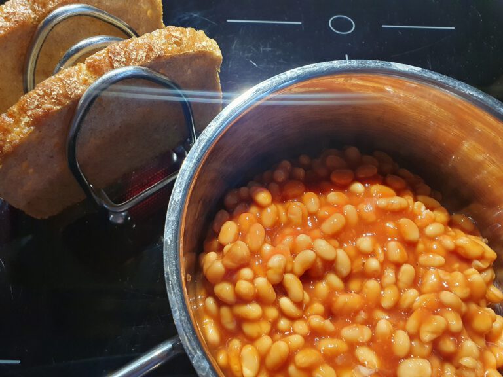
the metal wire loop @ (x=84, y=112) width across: 8.0 centimetres
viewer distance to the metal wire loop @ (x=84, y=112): 37.1 centimetres
